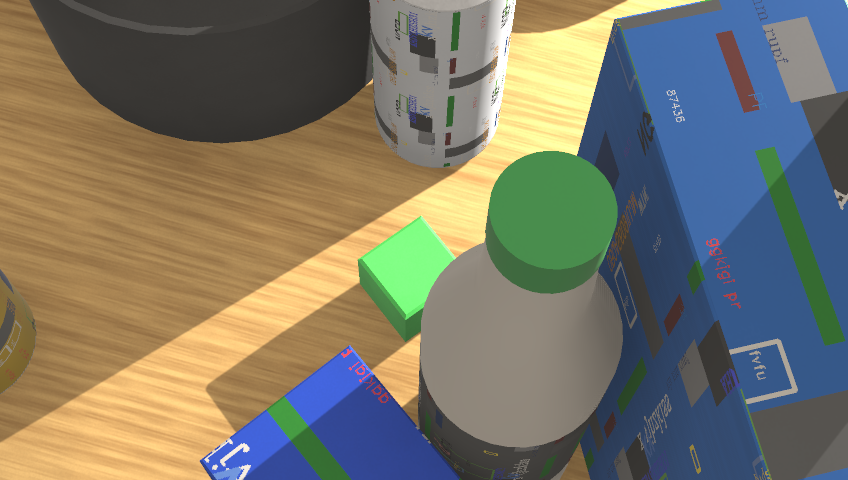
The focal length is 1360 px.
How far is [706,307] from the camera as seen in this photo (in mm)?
325

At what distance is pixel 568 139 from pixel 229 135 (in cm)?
14.3

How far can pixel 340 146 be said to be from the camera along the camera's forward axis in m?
0.58

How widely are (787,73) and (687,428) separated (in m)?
0.10

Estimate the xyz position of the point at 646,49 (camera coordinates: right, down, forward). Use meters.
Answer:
(0.057, -0.048, 0.346)

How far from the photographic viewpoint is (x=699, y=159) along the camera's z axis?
335 millimetres

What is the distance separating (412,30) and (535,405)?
15.0 cm

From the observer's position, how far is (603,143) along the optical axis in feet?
1.28

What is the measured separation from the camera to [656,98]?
1.120 feet

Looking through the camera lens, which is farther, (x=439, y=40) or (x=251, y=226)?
(x=251, y=226)

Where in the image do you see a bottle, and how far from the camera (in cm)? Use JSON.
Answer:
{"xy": [523, 326], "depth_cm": 35.2}

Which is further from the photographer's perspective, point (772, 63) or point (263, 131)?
point (263, 131)

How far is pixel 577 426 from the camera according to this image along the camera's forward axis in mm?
415

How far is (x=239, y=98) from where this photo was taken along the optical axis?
539 millimetres

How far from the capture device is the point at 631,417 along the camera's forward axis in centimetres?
43.1

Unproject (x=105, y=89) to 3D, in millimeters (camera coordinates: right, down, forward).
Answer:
(-130, -62, 558)

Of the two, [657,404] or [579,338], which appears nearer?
[579,338]
